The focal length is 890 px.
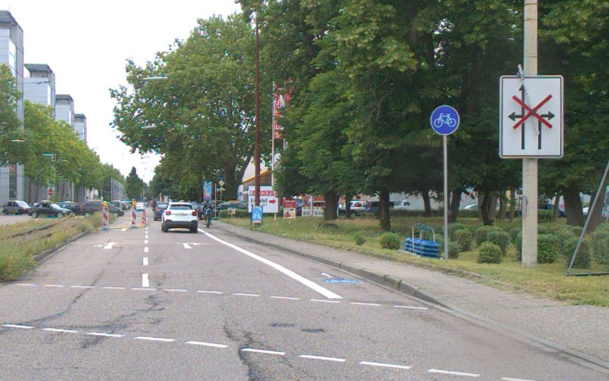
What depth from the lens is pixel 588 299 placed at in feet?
40.4

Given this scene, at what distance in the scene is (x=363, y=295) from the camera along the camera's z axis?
14.2 meters

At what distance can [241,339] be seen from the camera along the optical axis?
958 centimetres

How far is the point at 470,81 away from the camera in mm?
41613

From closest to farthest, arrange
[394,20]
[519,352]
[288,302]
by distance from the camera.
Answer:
[519,352] < [288,302] < [394,20]

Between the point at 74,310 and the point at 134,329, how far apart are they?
1898 millimetres

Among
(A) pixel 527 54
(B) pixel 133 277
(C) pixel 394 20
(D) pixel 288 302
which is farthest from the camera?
(C) pixel 394 20

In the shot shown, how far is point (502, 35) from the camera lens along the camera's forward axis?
4080 centimetres

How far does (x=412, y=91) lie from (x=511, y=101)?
2080 cm

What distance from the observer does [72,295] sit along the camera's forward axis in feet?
44.9

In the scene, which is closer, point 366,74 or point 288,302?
point 288,302

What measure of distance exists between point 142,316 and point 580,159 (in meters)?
28.0

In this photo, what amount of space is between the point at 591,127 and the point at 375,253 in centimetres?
1802

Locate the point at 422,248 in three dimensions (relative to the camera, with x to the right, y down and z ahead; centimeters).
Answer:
(296, 140, 2271)

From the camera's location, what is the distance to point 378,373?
7.91 meters

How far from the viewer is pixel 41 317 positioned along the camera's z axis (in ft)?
36.1

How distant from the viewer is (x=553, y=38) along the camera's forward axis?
120ft

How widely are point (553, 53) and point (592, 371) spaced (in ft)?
102

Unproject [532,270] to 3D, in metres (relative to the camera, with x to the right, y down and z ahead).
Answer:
(3.97, 1.34, 15.83)

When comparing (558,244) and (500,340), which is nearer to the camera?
(500,340)

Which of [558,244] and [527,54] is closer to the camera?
[558,244]

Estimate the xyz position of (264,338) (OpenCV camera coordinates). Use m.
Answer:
(-0.44, 1.53, 9.69)

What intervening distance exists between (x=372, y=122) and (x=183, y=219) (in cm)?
1198
